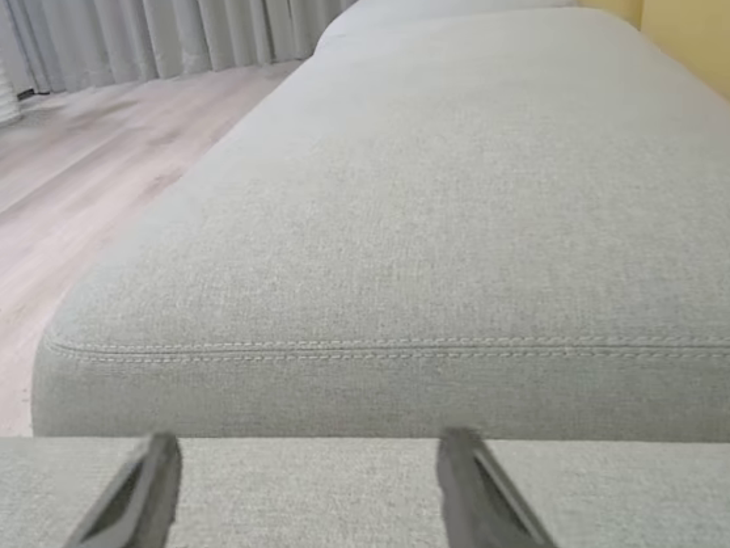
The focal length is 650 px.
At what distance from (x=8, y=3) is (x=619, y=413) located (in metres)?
4.02

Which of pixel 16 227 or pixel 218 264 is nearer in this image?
pixel 218 264

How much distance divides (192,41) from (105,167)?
160.2 centimetres

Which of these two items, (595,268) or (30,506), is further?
(595,268)

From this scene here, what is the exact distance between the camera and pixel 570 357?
34.8cm

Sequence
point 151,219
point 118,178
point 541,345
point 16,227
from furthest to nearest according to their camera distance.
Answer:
point 118,178, point 16,227, point 151,219, point 541,345

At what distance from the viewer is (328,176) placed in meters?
0.52

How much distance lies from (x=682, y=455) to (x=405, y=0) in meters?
1.66

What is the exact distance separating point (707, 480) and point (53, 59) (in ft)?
13.17

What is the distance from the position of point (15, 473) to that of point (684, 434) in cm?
31.7

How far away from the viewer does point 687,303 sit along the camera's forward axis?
13.97 inches

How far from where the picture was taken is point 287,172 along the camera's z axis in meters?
0.55

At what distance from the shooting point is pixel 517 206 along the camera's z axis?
0.44 metres

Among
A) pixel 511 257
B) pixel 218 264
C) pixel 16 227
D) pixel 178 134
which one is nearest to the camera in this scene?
pixel 511 257

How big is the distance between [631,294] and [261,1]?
335.3cm

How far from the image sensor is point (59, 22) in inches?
138.45

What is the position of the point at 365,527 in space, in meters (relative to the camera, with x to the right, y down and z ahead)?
(0.000, 0.077, 0.189)

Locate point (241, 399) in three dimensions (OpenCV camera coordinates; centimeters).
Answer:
(-7.3, 7.3, 37.3)

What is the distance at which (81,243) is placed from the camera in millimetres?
1547

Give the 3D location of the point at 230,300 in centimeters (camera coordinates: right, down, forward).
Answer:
(-8.5, 1.7, 40.3)

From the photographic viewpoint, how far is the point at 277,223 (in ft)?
1.53

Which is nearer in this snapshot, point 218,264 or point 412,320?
point 412,320

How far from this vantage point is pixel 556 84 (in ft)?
2.29
